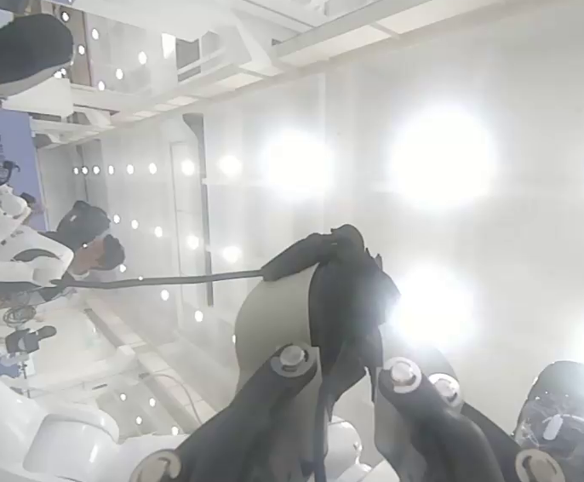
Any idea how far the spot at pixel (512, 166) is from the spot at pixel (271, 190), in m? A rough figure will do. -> roughly 3.32 m
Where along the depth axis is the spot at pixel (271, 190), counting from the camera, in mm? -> The depth is 5795 mm.
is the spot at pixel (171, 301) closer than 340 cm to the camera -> No
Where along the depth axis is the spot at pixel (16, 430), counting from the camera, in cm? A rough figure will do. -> Roughly 33 cm.
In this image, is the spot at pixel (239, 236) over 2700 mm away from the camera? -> Yes
